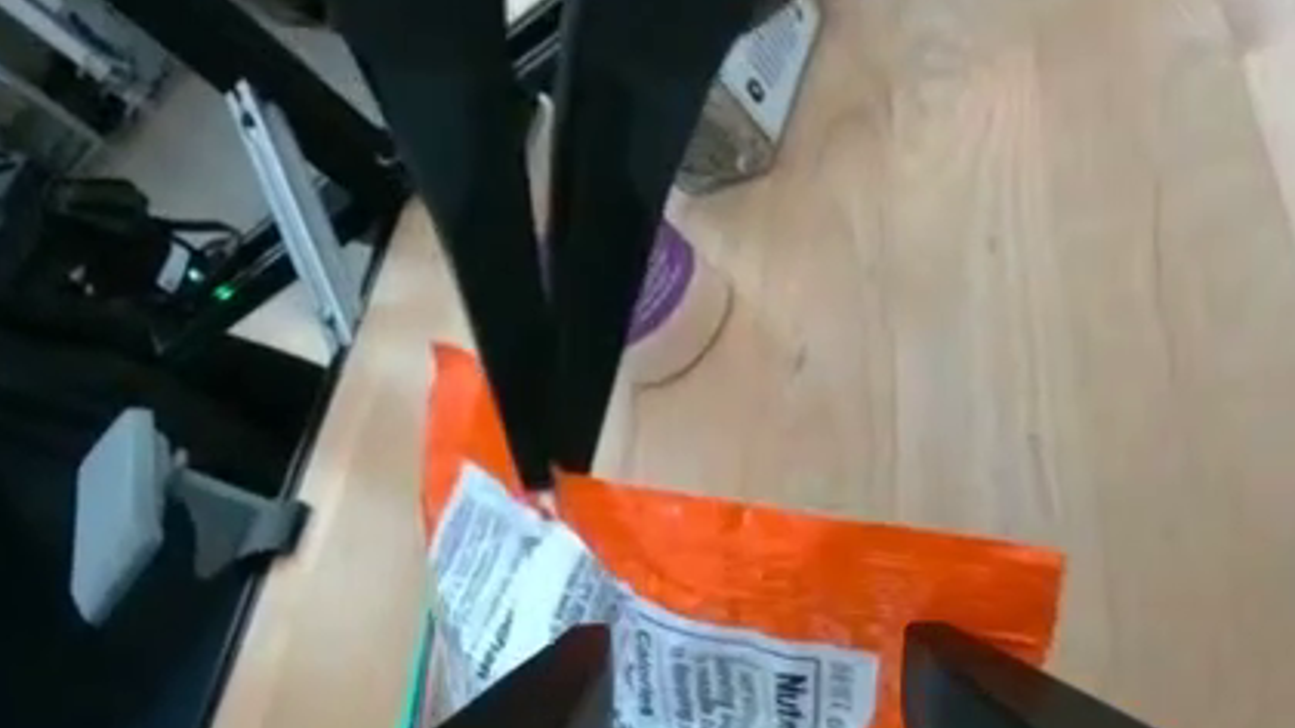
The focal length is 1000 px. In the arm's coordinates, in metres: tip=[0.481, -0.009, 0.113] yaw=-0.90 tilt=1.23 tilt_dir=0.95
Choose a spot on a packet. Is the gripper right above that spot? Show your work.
Packet: pixel (744, 698)
Spot straight below the gripper: (801, 697)
Gap right in the picture ≈ -0.008 m
Gap up in the picture ≈ 0.004 m
Picture right, in the arm's axes = (cos(yaw), sin(yaw)) = (cos(-0.90), sin(-0.90)) = (0.622, -0.783)
Picture up, in the arm's axes = (-sin(yaw), cos(yaw)) = (0.783, 0.622)
Move = gap right × picture right + gap up × picture up = -0.008 × (0.622, -0.783) + 0.004 × (0.783, 0.622) = (-0.002, 0.009) m
New position = tip + move = (0.481, -0.009) + (-0.002, 0.009) = (0.479, 0.000) m
Distance to move = √((-0.002)² + 0.009²) = 0.009 m
Lined up (within 0.02 m)? 0.009 < 0.02, so yes
